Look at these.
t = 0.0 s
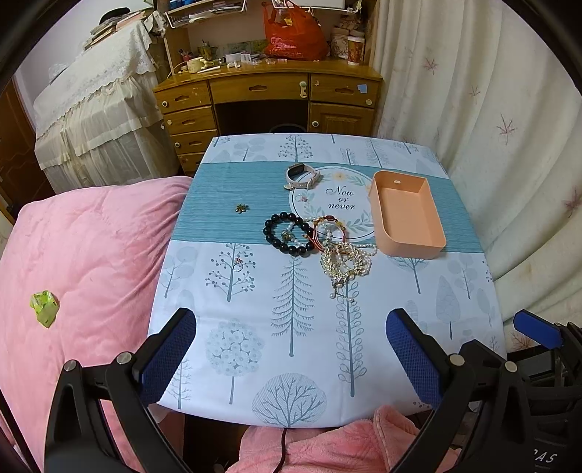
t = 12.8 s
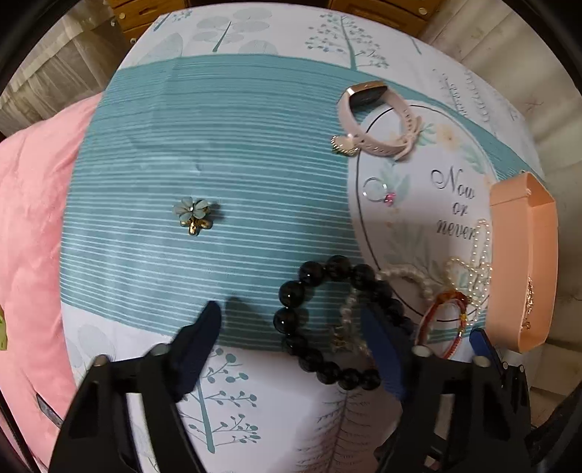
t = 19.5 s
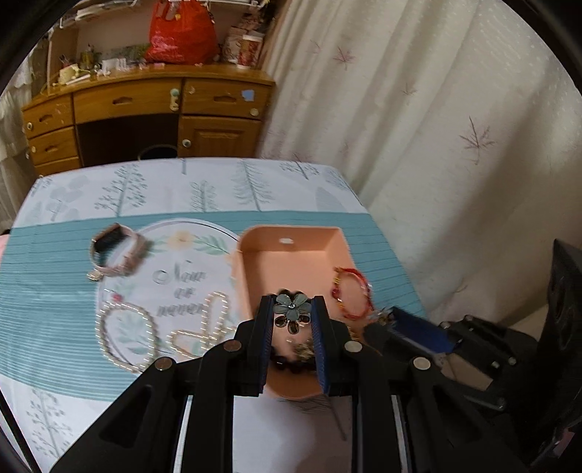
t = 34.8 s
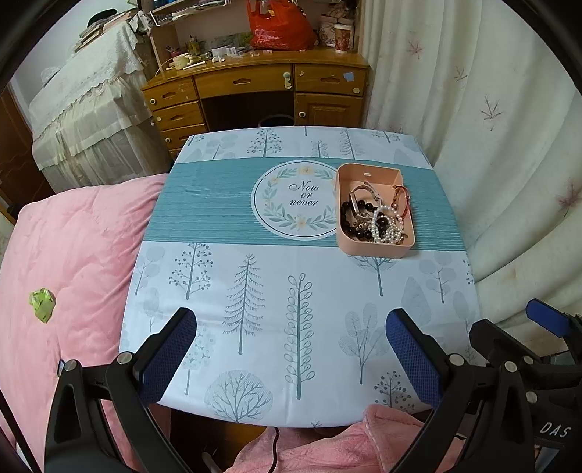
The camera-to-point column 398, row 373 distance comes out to 10 in.
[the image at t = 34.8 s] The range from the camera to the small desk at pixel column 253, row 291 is 13 in.
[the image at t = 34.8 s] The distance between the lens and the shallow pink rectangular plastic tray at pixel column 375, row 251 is 14 in.
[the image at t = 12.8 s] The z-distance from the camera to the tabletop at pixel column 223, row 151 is 5 in.
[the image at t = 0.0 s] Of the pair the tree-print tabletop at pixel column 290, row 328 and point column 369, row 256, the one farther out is point column 369, row 256.
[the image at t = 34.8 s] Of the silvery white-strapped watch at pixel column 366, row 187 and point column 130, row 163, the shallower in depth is the silvery white-strapped watch at pixel column 366, row 187.
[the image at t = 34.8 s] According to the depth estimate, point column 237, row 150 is 21 in from the camera.
